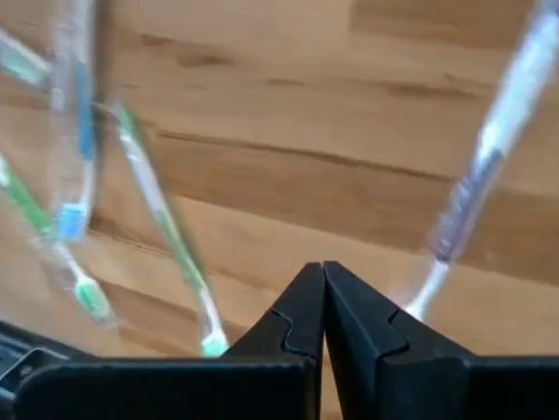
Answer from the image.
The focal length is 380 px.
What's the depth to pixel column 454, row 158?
167 mm.
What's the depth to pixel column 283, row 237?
218 mm.
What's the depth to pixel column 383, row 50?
159 mm.
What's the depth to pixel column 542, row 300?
181 mm.
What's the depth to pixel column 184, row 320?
279 mm.
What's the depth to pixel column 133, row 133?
222 mm.
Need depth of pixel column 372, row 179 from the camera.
185 mm.
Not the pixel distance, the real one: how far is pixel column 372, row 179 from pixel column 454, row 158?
39 mm.
